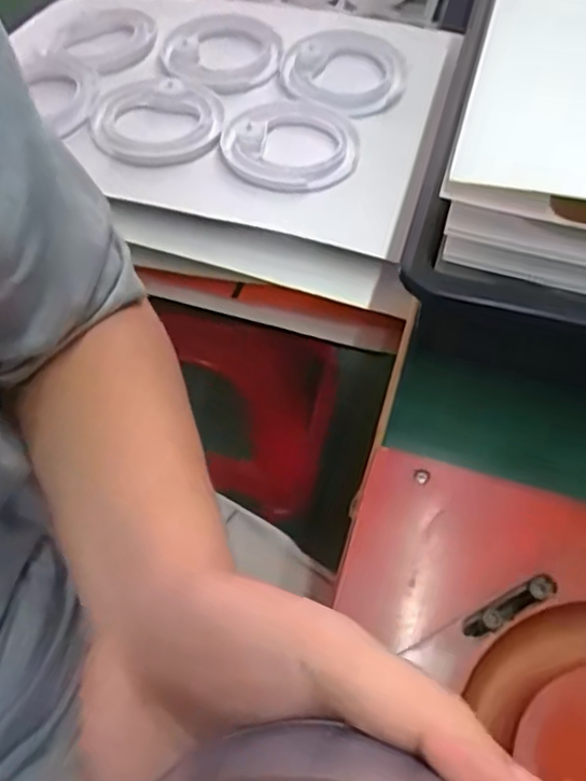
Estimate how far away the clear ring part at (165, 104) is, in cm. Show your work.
Edge pixels: (91, 131), (223, 115)
Real size ≈ 13.5 cm
Apparent size = √((223 - 91)² + (131 - 115)²) = 133 px
Focal length ≈ 670 px
Distance from the camera = focal length × real size / apparent size = 670 × 13.5 / 133 = 68.0 cm
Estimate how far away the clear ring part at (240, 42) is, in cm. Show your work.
Edge pixels: (160, 54), (281, 53)
Real size ≈ 13.6 cm
Apparent size = √((281 - 160)² + (54 - 53)²) = 121 px
Distance from the camera = focal length × real size / apparent size = 670 × 13.6 / 121 = 75.3 cm
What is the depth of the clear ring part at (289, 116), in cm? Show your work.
Edge pixels: (219, 141), (357, 152)
Real size ≈ 13.5 cm
Apparent size = √((357 - 219)² + (152 - 141)²) = 138 px
Distance from the camera = focal length × real size / apparent size = 670 × 13.5 / 138 = 65.5 cm
